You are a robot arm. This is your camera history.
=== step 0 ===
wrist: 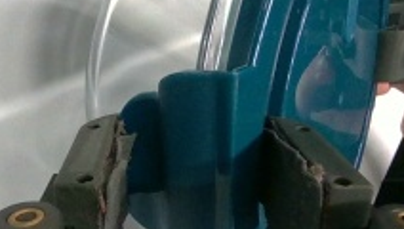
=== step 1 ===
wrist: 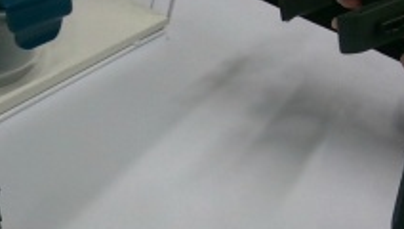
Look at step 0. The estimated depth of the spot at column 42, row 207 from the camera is seven centimetres.
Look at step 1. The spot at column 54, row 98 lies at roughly twenty-nine centimetres from the camera.
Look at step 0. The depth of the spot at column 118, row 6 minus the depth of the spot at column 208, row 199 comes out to twelve centimetres.
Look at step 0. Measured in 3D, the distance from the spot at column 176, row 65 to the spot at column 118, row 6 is four centimetres.
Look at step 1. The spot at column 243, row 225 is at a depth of twenty-four centimetres.
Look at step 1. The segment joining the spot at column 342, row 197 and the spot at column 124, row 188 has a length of fifteen centimetres.
